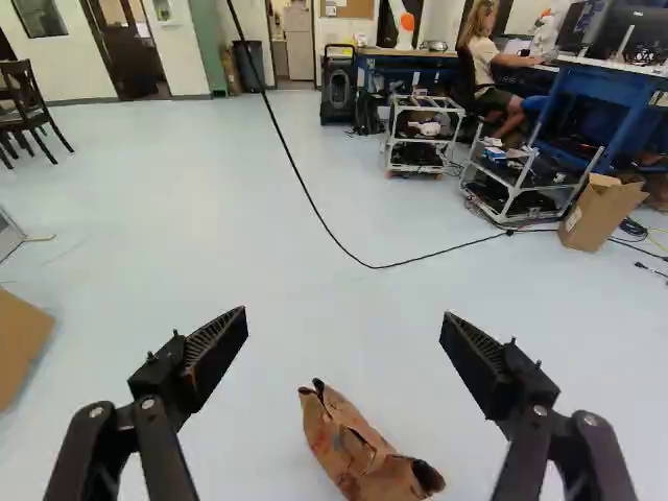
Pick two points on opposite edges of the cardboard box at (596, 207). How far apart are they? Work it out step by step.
Actual span ≈ 29.5 cm
Edge pixels: (581, 193), (616, 226)
Apparent span = √((616 - 581)² + (226 - 193)²) = 48 px
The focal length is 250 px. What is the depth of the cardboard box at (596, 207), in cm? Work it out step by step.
Depth = focal length · actual span / apparent span = 250 · 29.5 / 48 = 153.6 cm
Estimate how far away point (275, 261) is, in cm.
148.9
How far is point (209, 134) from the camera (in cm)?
326.4
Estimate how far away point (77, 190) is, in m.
2.08
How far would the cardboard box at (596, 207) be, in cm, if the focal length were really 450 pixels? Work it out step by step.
Depth = focal length · actual span / apparent span = 450 · 29.5 / 48 = 276.6 cm
